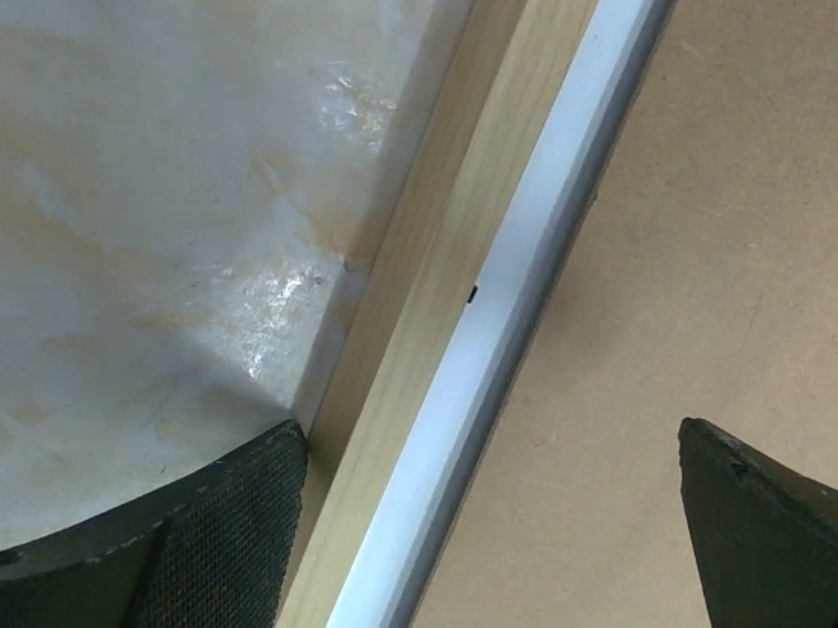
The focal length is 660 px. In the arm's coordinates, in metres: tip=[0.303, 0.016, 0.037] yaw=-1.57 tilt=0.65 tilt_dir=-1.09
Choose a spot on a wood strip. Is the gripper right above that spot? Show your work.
Wood strip: pixel (526, 22)
Spot straight below the gripper: (447, 394)
Error right in the image ≈ 0.014 m
Error up in the image ≈ 0.082 m
Image right, in the arm's axes = (cos(yaw), sin(yaw)) = (cos(-1.57), sin(-1.57)) = (0.001, -1.000)
Image up, in the arm's axes = (-sin(yaw), cos(yaw)) = (1.000, 0.001)
Move = error right × image right + error up × image up = 0.014 × (0.001, -1.000) + 0.082 × (1.000, 0.001) = (0.082, -0.014) m
Target = tip + move = (0.303, 0.016) + (0.082, -0.014) = (0.385, 0.002) m
Length of the move = √(0.082² + (-0.014)²) = 0.083 m
Lined up (within 0.02 m)? 0.083 ≥ 0.02, so no
